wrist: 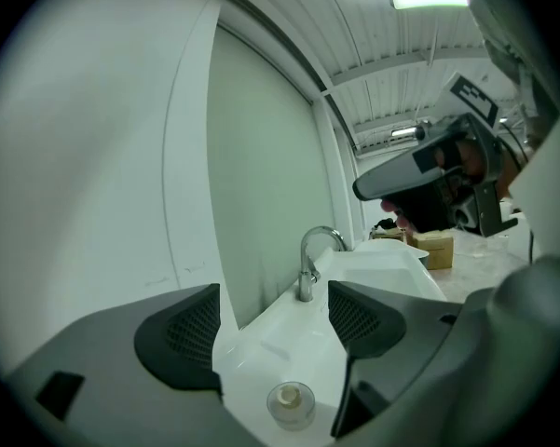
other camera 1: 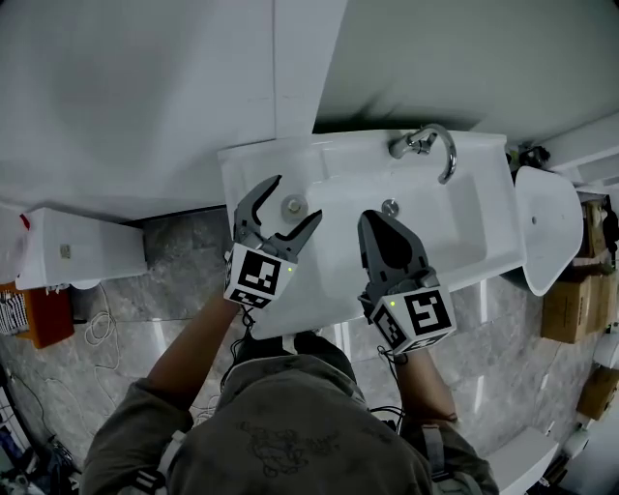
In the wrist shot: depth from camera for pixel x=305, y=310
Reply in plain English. About 40.9 centimeters.
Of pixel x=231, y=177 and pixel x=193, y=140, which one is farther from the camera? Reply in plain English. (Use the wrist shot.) Pixel x=231, y=177.
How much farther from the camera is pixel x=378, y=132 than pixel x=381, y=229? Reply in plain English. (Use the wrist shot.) Approximately 85.0 centimeters.
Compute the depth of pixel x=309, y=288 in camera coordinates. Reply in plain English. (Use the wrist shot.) Maybe 46.2 centimeters.
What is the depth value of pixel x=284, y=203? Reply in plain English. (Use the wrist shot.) It's 76.8 centimeters away.
